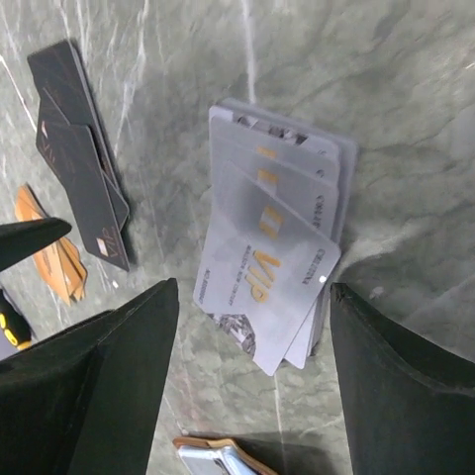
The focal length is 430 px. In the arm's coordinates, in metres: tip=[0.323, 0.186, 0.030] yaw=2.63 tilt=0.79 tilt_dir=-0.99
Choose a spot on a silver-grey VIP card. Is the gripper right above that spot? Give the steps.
Silver-grey VIP card: at (271, 257)
Where the gripper would land: (284, 268)
Error right in the image: about -0.006 m
Error up in the image: about 0.001 m
Image right, in the arm's axes = (cos(yaw), sin(yaw)) = (cos(2.63), sin(2.63)) = (-0.872, 0.490)
Image up, in the arm's axes = (-sin(yaw), cos(yaw)) = (-0.490, -0.872)
Move = error right * image right + error up * image up = -0.006 * (-0.872, 0.490) + 0.001 * (-0.490, -0.872) = (0.005, -0.004) m
New position = tip + move = (0.323, 0.186) + (0.005, -0.004) = (0.328, 0.182) m
Length of the move = sqrt(0.005^2 + (-0.004)^2) = 0.006 m
Lined up (within 0.02 m)? 0.006 < 0.02, so yes
